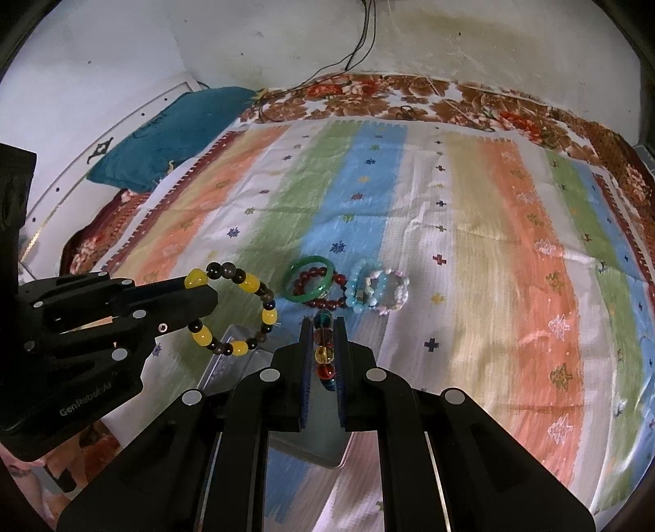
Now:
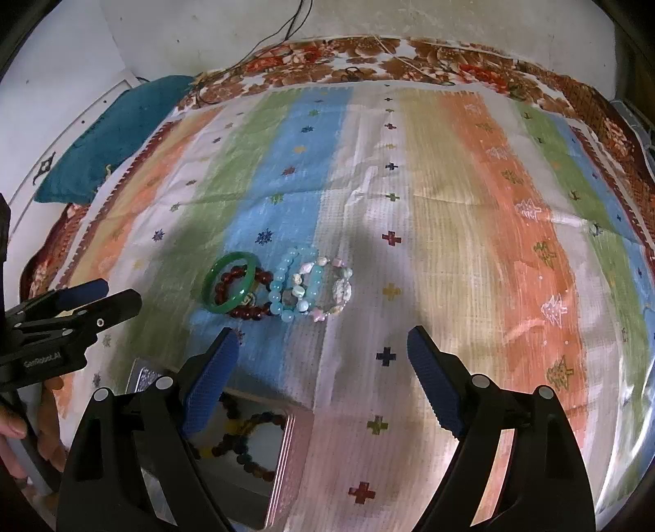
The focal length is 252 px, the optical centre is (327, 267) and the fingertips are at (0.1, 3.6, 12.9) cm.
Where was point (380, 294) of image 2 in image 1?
[429, 300]
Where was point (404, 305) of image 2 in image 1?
[446, 310]
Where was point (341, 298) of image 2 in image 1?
[400, 299]
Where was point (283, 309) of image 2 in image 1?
[356, 303]
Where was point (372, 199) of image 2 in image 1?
[426, 229]
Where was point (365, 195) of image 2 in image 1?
[420, 224]
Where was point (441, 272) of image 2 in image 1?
[474, 289]
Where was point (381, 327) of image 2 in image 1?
[428, 324]
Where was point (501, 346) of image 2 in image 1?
[515, 348]
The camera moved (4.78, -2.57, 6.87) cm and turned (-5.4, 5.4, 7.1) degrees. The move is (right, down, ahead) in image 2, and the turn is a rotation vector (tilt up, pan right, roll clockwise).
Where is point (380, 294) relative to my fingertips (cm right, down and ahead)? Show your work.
In image 1: (429, 300)
Lens distortion: small
Without the rotation = (429, 300) rotated by (5.4, -5.4, -7.1) degrees = (404, 265)
Disparity in y = 265 - 294 = -29 px
Pixels from centre = 265 - 267 = -2 px
Depth = (focal length * move down - pixels from centre * move ahead) / disparity = (252 * (-2.57) - (-2) * 6.87) / (-29) = (-647.64 - (-13.74)) / (-29) = -633.9 / (-29) = 21.9 cm
Right of the camera = (x - centre x) * depth / focal length = (380 - 327) * 21.9 / 252 = 4.6 cm
Down from the camera = (y - centre y) * depth / focal length = (294 - 267) * 21.9 / 252 = 2.3 cm
From the fingertips = (right, down, depth) - fingertips = (4.6, 2.3, 21.9) - (0.1, 3.6, 12.9) = (4.5, -1.3, 9.0) cm
Between the fingers? no
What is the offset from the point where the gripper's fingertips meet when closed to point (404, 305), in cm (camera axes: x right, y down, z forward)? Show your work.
In image 1: (446, 310)
Lens distortion: small
Without the rotation = (446, 310) rotated by (5.4, -5.4, -7.1) degrees = (420, 272)
Disparity in y = 272 - 305 = -33 px
Pixels from centre = 272 - 267 = 5 px
Depth = (focal length * move down - pixels from centre * move ahead) / disparity = (252 * (-2.57) - 5 * 6.87) / (-33) = (-647.64 - 34.35) / (-33) = -681.99 / (-33) = 20.7 cm
Right of the camera ≈ 6.6 cm
Down from the camera ≈ 3.3 cm
From the fingertips = (right, down, depth) - fingertips = (6.6, 3.3, 20.7) - (0.1, 3.6, 12.9) = (6.5, -0.3, 7.8) cm
Between the fingers? no
